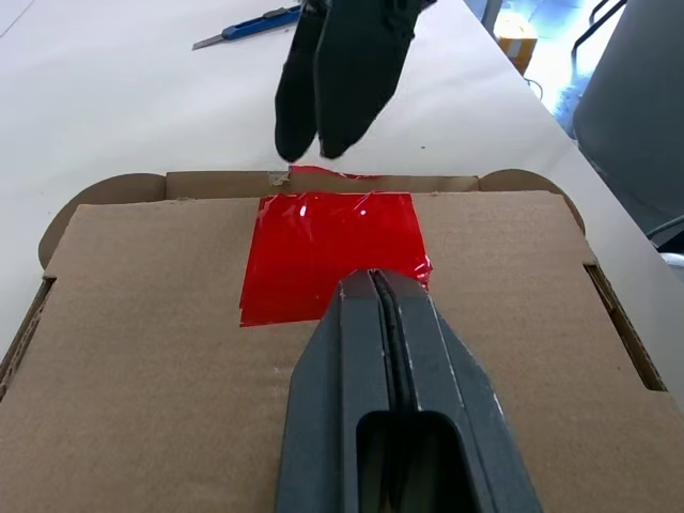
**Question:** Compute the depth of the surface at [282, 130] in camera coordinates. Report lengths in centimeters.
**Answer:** 17 cm

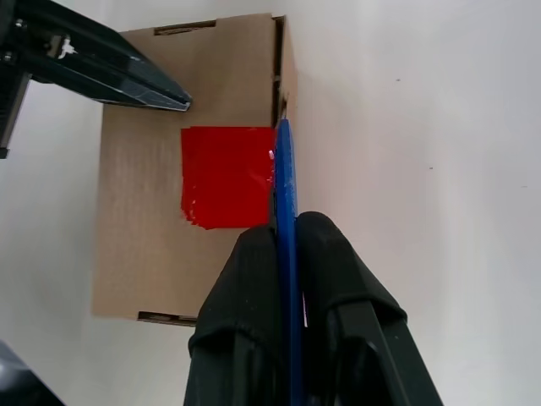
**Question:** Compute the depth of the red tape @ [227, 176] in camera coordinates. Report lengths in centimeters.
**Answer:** 14 cm

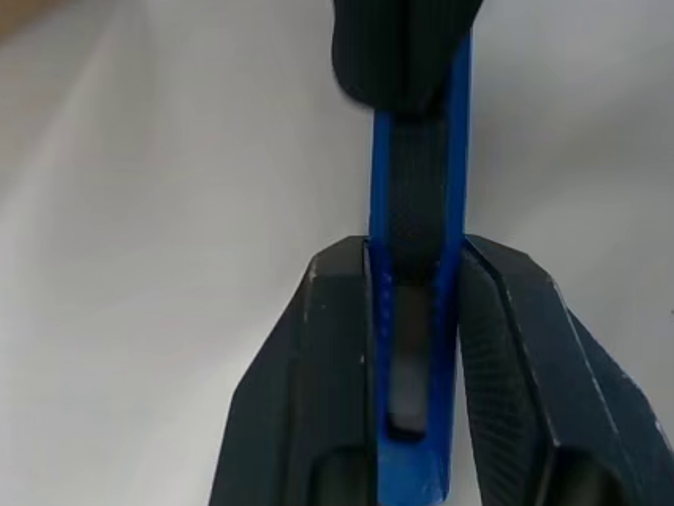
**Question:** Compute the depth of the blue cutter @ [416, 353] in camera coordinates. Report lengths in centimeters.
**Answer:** 9 cm

